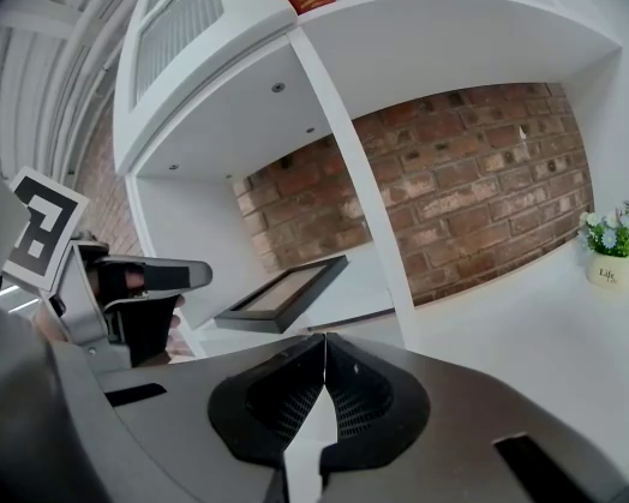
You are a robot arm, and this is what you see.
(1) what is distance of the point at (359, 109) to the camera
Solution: 27.9 centimetres
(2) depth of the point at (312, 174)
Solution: 42.1 centimetres
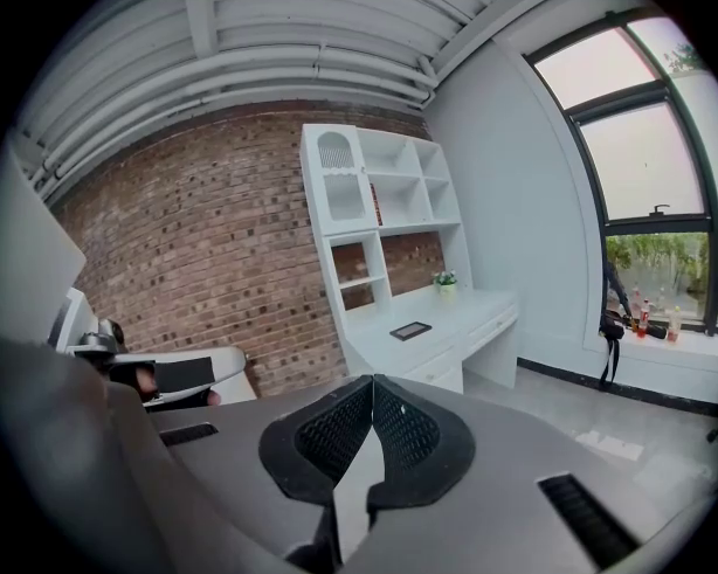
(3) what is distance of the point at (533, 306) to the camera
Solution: 90.6 centimetres
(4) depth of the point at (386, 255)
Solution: 127.0 centimetres
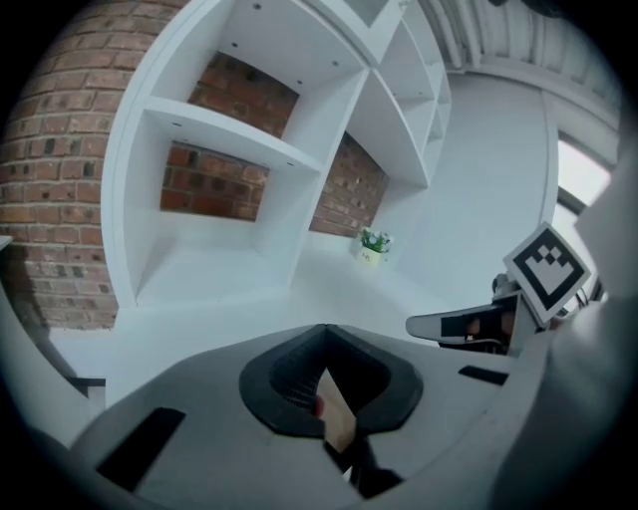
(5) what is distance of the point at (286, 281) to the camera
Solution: 29.9 centimetres
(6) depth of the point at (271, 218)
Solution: 34.7 centimetres
